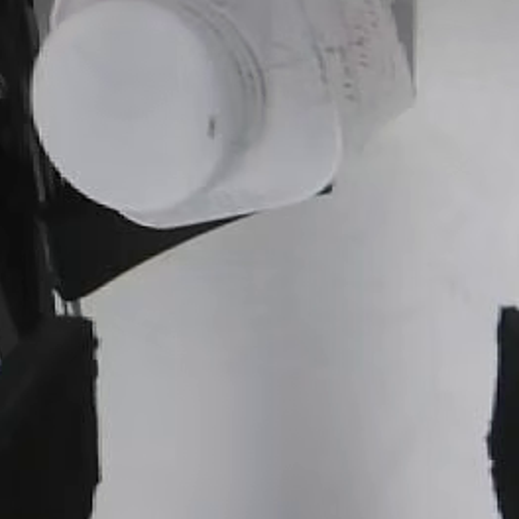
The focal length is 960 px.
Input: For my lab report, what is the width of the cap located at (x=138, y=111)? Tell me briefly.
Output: That'd be about 3.8cm.
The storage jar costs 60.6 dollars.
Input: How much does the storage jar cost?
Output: The storage jar costs 60.6 dollars.
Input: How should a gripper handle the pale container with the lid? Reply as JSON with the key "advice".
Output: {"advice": "Grip it gently and evenly on opposite sides, and keep it steady in case there is something inside."}
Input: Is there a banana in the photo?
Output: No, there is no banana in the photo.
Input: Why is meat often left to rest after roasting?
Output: Resting lets the juices settle back through the meat, so less runs out when it is cut.
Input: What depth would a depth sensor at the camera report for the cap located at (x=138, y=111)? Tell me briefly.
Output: The cap located at (x=138, y=111) sits about 16.8cm away.
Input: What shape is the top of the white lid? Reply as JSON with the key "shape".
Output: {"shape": "round"}
